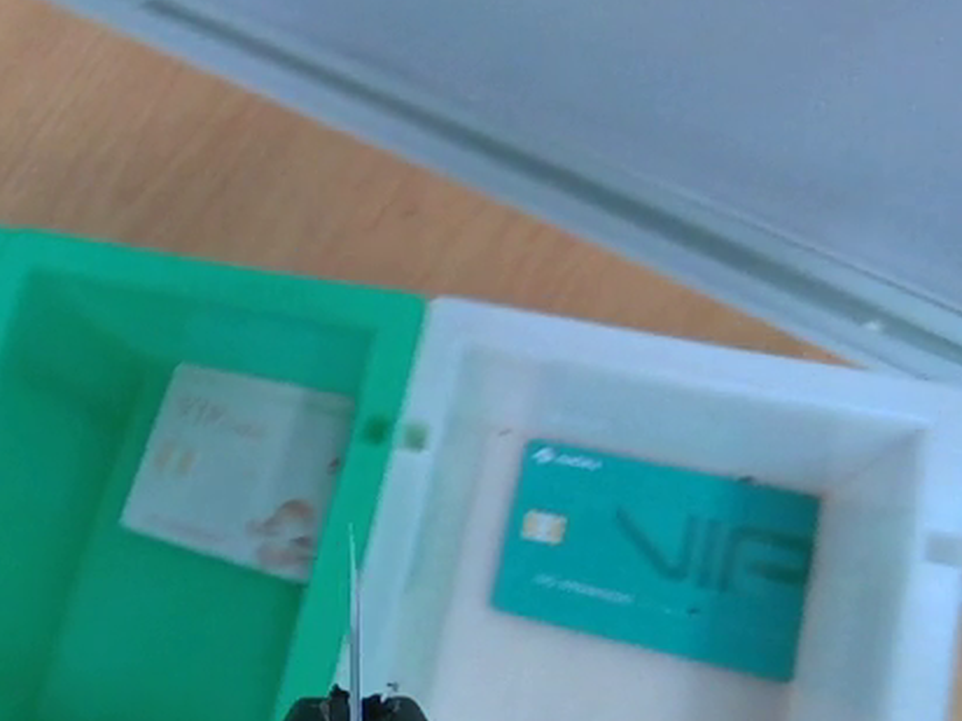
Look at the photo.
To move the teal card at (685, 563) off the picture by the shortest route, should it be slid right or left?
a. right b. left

a

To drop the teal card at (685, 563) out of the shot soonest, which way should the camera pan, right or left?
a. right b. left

b

